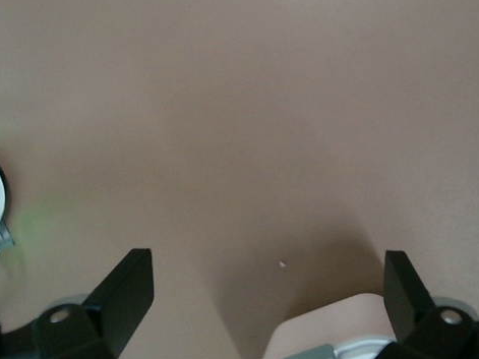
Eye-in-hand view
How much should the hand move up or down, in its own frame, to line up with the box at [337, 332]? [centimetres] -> down: 20.8cm
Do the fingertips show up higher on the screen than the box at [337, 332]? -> yes
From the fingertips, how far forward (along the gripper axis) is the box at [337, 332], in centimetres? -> about 27.7cm
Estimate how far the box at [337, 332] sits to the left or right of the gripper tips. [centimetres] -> right: 6.1cm
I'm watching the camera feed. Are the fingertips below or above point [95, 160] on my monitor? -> below
